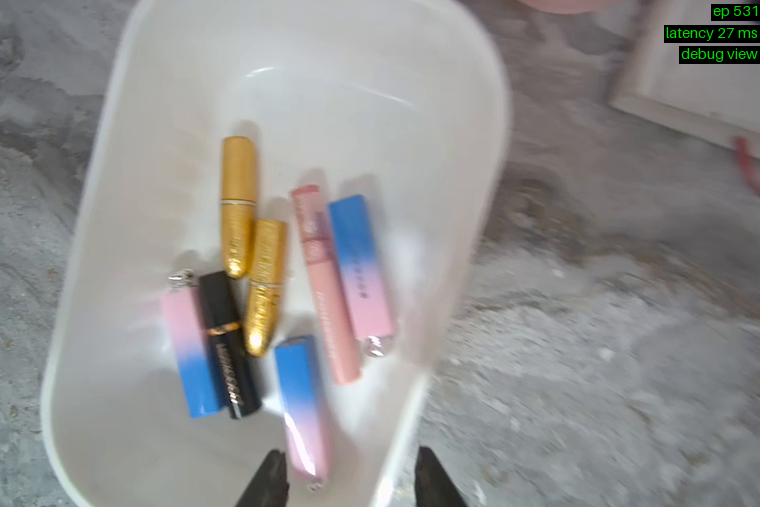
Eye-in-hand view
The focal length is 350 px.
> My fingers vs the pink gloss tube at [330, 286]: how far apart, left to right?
0.014 meters left
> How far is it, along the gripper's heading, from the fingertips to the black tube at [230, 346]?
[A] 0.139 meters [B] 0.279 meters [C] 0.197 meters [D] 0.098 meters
D
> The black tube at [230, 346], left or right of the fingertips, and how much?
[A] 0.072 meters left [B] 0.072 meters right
A
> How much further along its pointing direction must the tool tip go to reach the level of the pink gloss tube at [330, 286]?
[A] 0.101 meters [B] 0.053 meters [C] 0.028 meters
A
